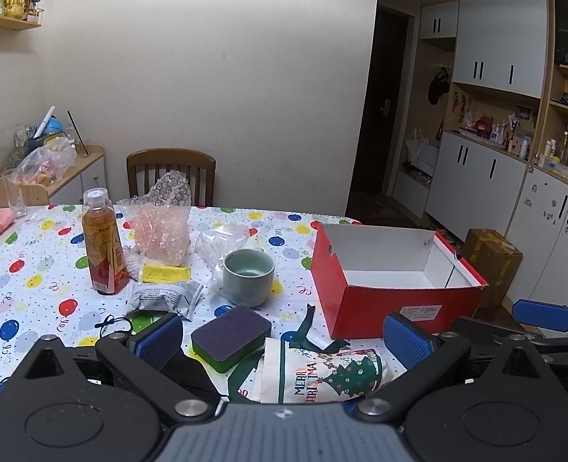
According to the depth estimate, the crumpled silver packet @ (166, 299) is 0.46 meters from the camera.
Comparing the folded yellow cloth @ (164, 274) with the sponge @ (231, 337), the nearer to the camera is the sponge.
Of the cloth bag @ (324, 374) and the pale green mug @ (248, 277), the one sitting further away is the pale green mug.
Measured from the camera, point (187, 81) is 1.28 meters away.
